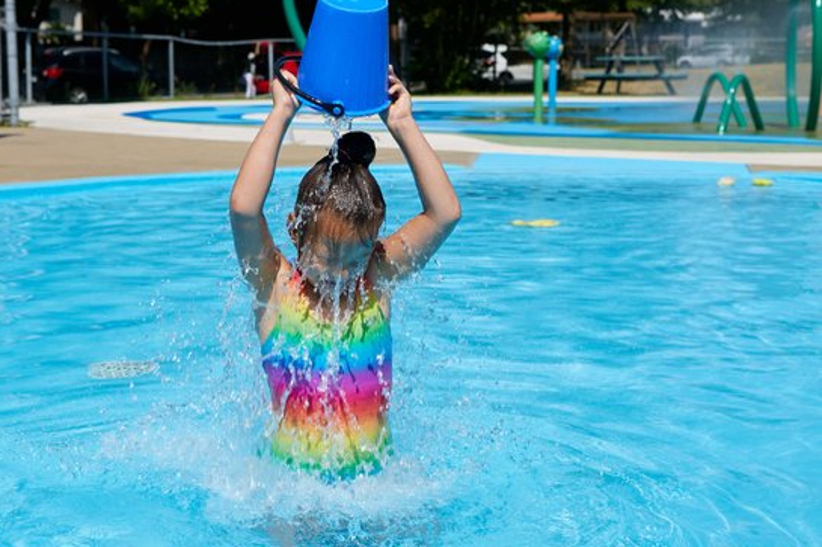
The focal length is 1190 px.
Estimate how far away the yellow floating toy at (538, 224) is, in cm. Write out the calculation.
Edges: (510, 223), (559, 223)
Actual span ≈ 36.7 cm
Span in pixels = 559 - 510 = 49 px
Distance from the camera = focal length * actual span / span in pixels = 1190 * 36.7 / 49 = 891.3 cm
